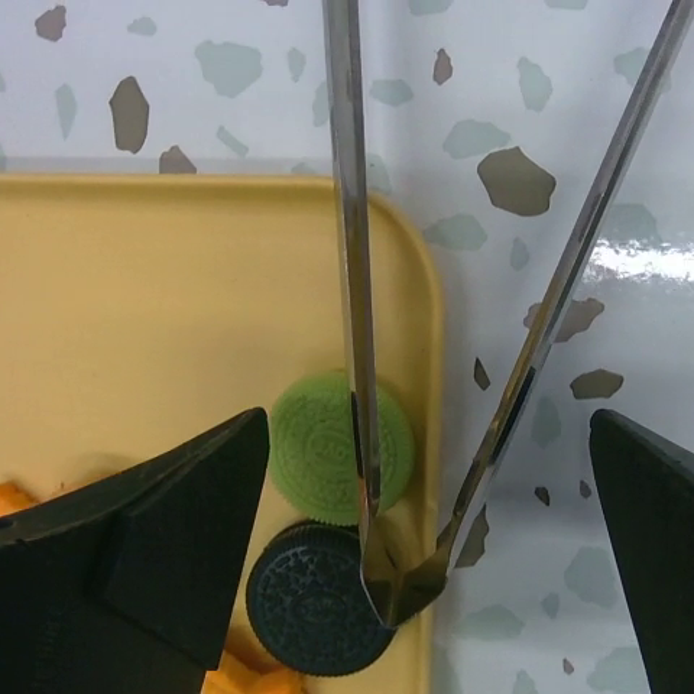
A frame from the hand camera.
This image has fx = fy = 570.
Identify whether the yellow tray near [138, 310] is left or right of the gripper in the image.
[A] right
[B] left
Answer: [B] left
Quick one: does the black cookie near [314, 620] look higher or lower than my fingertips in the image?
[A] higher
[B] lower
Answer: [B] lower
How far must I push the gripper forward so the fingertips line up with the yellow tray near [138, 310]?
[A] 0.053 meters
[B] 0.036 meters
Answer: [B] 0.036 meters
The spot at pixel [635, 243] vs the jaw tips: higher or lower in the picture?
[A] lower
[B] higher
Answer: [B] higher
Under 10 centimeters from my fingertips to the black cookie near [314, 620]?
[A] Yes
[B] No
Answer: [A] Yes
